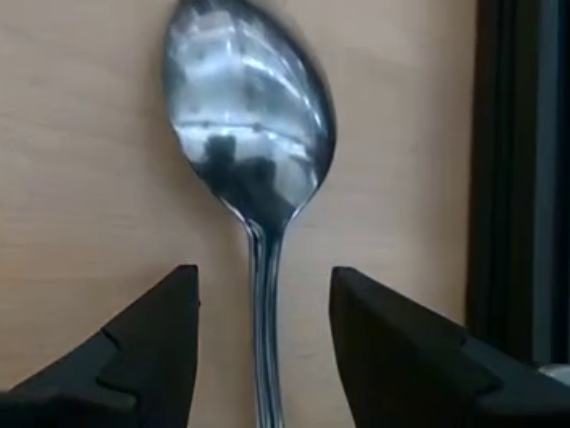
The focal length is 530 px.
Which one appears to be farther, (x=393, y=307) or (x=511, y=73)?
(x=511, y=73)

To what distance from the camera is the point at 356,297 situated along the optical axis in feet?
0.298

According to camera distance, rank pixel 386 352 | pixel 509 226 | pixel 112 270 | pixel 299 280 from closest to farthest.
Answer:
pixel 386 352 < pixel 112 270 < pixel 299 280 < pixel 509 226

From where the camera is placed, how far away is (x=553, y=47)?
15.0 cm

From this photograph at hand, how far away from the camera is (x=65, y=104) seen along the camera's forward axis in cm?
10.2

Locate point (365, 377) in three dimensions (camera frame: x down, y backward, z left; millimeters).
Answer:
(27, -89, -13)

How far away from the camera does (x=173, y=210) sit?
0.112m

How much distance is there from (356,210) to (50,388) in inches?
3.64

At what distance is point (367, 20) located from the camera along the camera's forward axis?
0.138 meters

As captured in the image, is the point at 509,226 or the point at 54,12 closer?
the point at 54,12

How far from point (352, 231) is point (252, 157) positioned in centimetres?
3.7

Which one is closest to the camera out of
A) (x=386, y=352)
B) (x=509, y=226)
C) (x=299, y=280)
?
(x=386, y=352)

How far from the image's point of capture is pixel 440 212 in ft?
0.482

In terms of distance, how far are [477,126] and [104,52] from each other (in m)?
0.104

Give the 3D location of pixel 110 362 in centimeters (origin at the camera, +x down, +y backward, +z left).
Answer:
(1.8, -6.2, 2.1)

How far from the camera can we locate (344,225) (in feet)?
0.435

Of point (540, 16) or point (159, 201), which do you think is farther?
point (540, 16)

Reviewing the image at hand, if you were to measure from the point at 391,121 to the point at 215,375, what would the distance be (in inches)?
3.06

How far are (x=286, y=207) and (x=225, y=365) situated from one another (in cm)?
3.8

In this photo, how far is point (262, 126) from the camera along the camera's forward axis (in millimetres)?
110

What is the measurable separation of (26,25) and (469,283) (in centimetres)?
12.7

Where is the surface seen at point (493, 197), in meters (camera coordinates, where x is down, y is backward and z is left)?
(-0.005, -0.149, -0.055)

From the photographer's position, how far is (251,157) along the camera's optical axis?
11.0 centimetres
